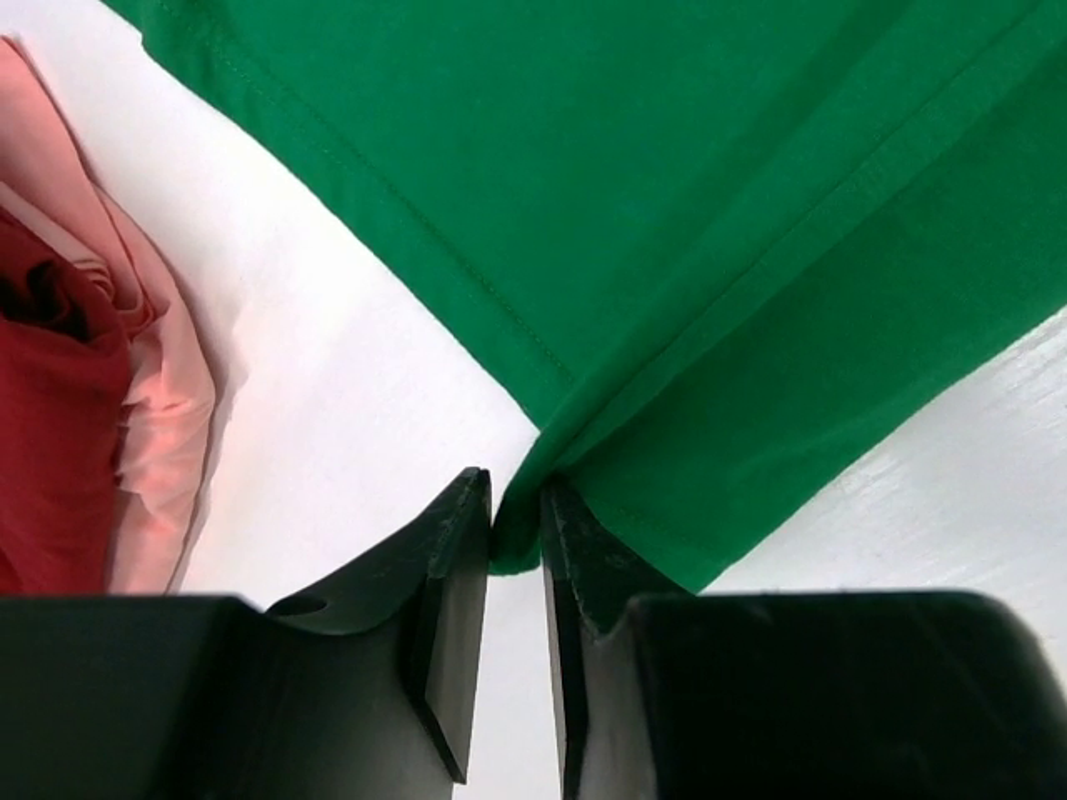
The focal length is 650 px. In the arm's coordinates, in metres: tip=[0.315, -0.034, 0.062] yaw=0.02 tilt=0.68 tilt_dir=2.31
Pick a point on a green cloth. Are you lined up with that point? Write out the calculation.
Green cloth: pixel (724, 232)
Spot straight below the gripper: (537, 458)
Error right in the image ≈ 0.033 m
Error up in the image ≈ 0.051 m
Image right, in the arm's axes = (cos(yaw), sin(yaw)) = (cos(0.02), sin(0.02)) = (1.000, 0.020)
Image up, in the arm's axes = (-sin(yaw), cos(yaw)) = (-0.020, 1.000)
Move = error right * image right + error up * image up = 0.033 * (1.000, 0.020) + 0.051 * (-0.020, 1.000) = (0.032, 0.052) m
Target = tip + move = (0.315, -0.034) + (0.032, 0.052) = (0.347, 0.018) m
Distance to move = sqrt(0.032^2 + 0.052^2) = 0.061 m
Lined up (within 0.02 m)? 0.061 >= 0.02, so no
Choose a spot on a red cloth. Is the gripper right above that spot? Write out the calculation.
Red cloth: pixel (64, 349)
Spot straight below the gripper: (537, 458)
Error right in the image ≈ -0.148 m
Error up in the image ≈ 0.015 m
Image right, in the arm's axes = (cos(yaw), sin(yaw)) = (cos(0.02), sin(0.02)) = (1.000, 0.020)
Image up, in the arm's axes = (-sin(yaw), cos(yaw)) = (-0.020, 1.000)
Move = error right * image right + error up * image up = -0.148 * (1.000, 0.020) + 0.015 * (-0.020, 1.000) = (-0.148, 0.012) m
Target = tip + move = (0.315, -0.034) + (-0.148, 0.012) = (0.167, -0.022) m
Distance to move = sqrt((-0.148)^2 + 0.012^2) = 0.148 m
Lined up (within 0.02 m)? 0.148 >= 0.02, so no
